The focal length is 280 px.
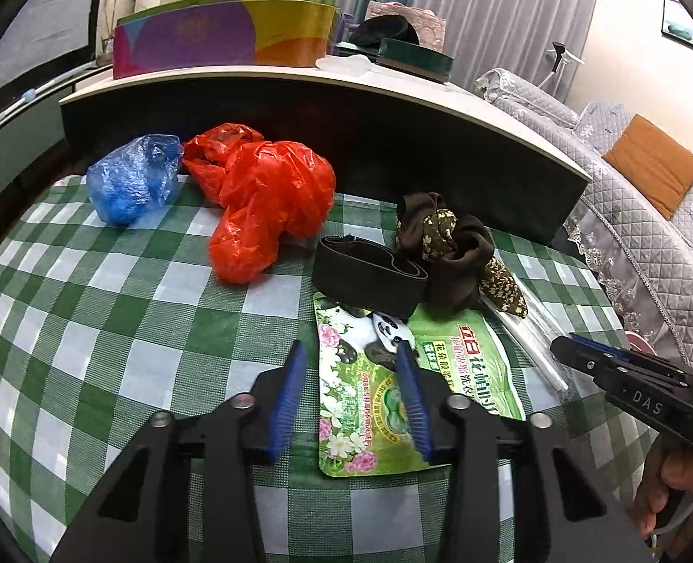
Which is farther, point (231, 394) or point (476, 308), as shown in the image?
point (476, 308)

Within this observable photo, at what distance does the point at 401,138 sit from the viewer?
0.657 feet

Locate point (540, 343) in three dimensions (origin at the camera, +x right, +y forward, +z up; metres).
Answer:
(0.136, 0.164, -0.044)

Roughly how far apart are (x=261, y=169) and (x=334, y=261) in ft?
0.20

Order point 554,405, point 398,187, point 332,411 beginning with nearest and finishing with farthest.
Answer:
1. point 332,411
2. point 554,405
3. point 398,187

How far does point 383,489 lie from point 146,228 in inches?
8.84

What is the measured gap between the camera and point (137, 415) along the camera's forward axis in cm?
9.5

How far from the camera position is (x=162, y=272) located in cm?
15.2

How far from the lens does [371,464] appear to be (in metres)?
0.10

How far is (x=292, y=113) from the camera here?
18.7cm

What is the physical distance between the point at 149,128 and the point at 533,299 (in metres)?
0.37

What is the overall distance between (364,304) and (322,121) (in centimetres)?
14.5

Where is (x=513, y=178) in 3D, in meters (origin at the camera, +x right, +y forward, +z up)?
(0.153, 0.216, 0.094)

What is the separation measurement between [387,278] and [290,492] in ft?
0.36

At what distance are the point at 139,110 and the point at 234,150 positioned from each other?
0.12 meters

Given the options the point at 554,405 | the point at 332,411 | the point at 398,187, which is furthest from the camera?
the point at 398,187

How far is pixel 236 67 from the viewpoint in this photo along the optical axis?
0.570 feet

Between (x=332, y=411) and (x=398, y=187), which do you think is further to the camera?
(x=398, y=187)

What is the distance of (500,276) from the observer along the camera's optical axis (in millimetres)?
167

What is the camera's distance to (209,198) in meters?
0.19

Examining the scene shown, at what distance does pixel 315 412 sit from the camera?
0.12 m

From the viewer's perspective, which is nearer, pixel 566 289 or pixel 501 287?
pixel 501 287

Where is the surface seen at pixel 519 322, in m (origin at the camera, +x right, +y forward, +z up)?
(0.121, 0.171, -0.029)
